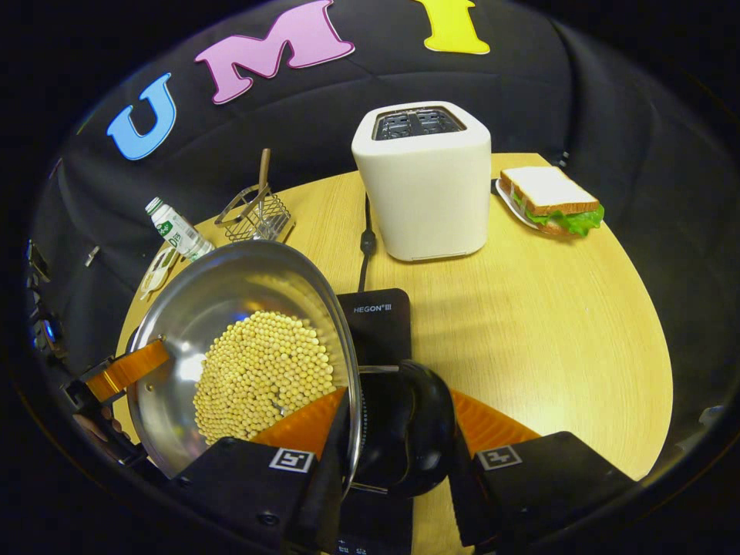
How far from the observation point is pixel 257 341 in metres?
0.222

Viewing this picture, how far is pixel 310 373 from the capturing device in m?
0.184

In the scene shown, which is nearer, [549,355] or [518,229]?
[549,355]

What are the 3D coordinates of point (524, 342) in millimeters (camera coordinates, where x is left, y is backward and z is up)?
(-147, -198, -71)

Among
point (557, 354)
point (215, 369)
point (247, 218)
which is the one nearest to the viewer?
point (557, 354)

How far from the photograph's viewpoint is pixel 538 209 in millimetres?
231

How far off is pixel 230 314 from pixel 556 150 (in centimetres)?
91.2

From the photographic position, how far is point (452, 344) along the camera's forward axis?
0.730 ft

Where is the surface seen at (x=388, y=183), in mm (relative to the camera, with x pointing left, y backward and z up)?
(-15, -202, 93)

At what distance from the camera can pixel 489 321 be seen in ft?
0.733

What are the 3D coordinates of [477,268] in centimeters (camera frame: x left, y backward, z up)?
(-12.3, -26.6, 1.2)

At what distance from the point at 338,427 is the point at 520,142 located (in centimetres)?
79.9

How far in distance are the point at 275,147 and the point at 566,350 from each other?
77.0 cm

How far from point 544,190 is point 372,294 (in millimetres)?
258

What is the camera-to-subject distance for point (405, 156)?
17.5 cm

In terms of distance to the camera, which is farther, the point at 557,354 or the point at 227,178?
the point at 227,178

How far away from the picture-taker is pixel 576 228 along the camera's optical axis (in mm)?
206

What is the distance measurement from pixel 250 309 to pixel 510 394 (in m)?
0.272

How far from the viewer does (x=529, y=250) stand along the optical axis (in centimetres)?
25.7

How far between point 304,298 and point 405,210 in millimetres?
130

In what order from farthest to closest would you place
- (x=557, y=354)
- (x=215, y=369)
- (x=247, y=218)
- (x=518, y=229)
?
(x=247, y=218)
(x=518, y=229)
(x=215, y=369)
(x=557, y=354)

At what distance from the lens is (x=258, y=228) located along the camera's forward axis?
0.365m

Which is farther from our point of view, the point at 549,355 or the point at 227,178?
the point at 227,178
